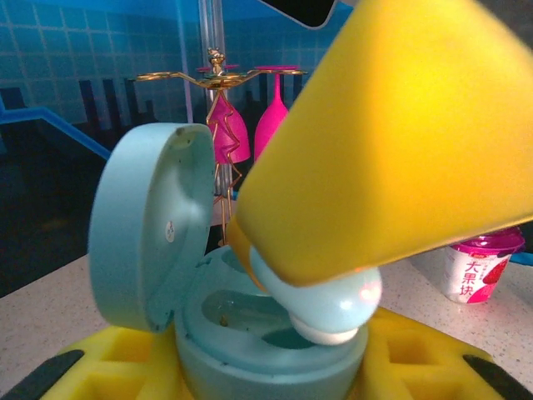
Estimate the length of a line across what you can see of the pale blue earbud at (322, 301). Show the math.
True span: about 1.8 cm
Endpoints: (267, 292), (375, 310)
Span in the image = sqrt((375 - 267)^2 + (310 - 292)^2) = 109 px
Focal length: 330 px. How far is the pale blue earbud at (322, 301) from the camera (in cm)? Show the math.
Distance = focal length * true span / span in the image = 330 * 1.8 / 109 = 5.4 cm
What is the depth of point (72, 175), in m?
0.546
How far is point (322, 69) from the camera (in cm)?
3.7
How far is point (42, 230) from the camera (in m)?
0.519
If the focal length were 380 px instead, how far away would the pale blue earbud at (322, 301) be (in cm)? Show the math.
Distance = focal length * true span / span in the image = 380 * 1.8 / 109 = 6.3 cm
